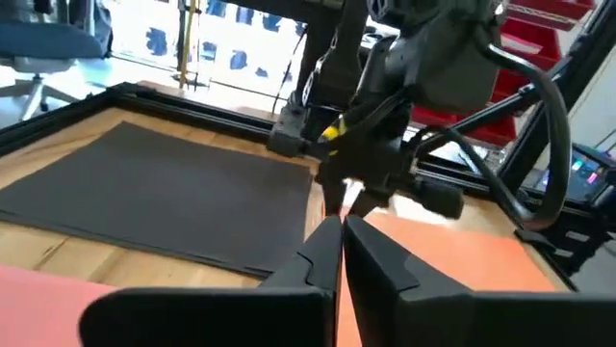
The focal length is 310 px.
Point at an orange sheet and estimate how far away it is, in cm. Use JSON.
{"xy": [484, 259], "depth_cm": 42.3}
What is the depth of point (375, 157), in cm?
24.1
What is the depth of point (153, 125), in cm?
51.4
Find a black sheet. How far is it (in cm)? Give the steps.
Location: (150, 192)
Endpoints: (45, 167), (304, 223)
Apparent size = √((304 − 45)² + (223 − 167)²) = 265 px
True size ≈ 30.6 cm
Distance from the camera = focal length × true size ÷ apparent size = 310 × 30.6 ÷ 265 = 35.8 cm
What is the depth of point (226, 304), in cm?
3.4
